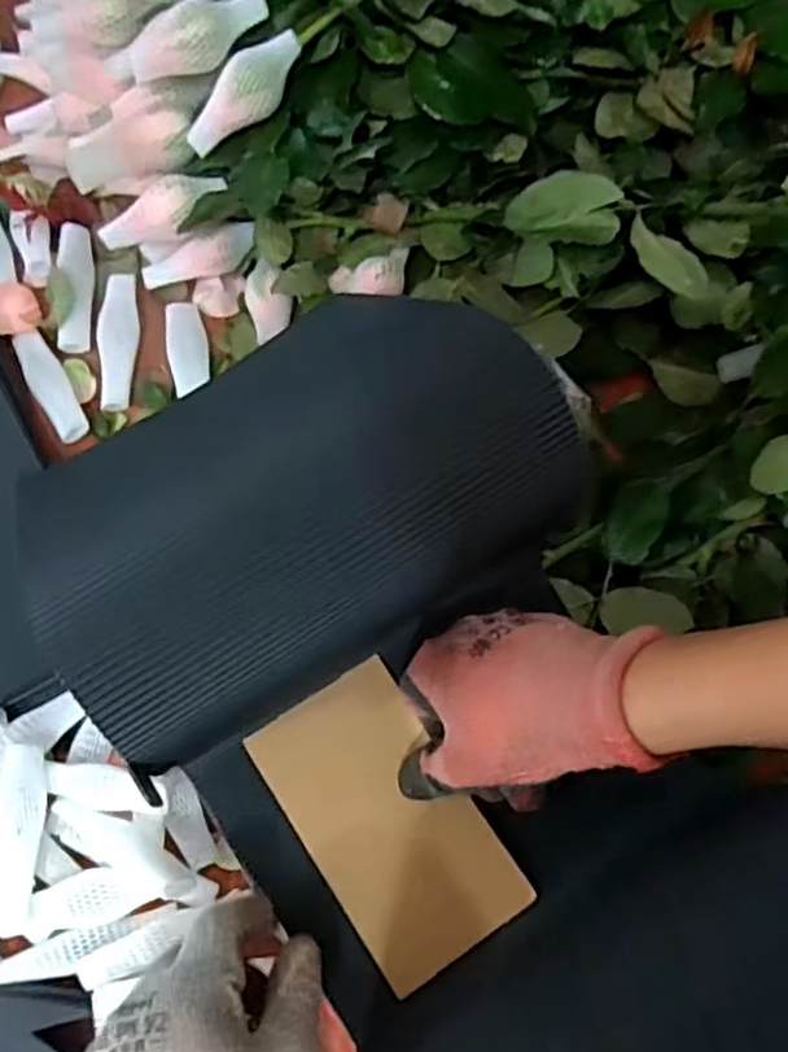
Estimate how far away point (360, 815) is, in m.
0.394
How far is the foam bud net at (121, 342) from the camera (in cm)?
53.3
